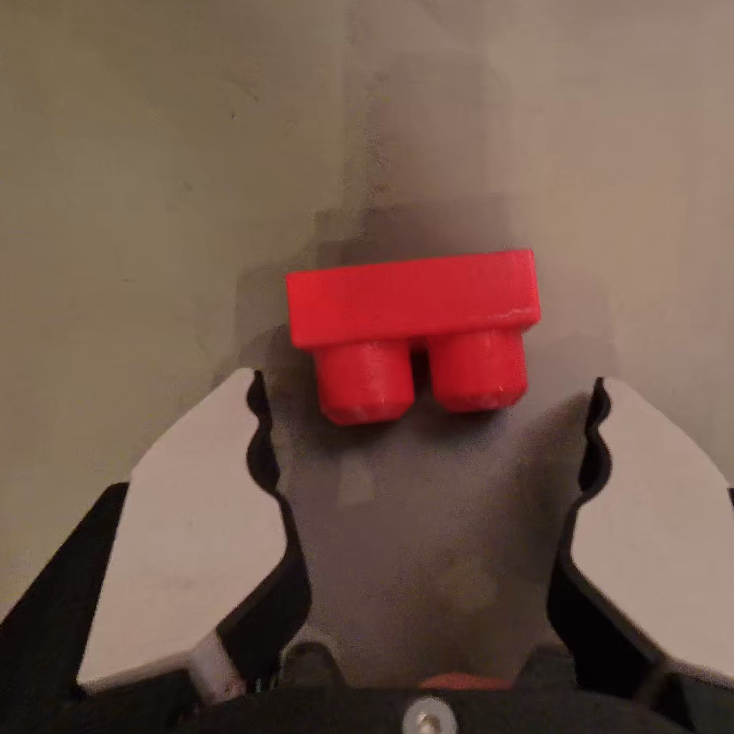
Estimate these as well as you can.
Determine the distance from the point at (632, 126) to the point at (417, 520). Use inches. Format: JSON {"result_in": 6.0}
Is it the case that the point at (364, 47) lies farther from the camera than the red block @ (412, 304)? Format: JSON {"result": true}
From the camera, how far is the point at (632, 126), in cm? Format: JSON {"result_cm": 15.8}
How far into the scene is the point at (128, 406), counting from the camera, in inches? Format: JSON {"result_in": 6.2}
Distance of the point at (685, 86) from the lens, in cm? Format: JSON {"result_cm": 15.9}
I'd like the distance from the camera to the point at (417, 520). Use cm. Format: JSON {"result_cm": 13.7}
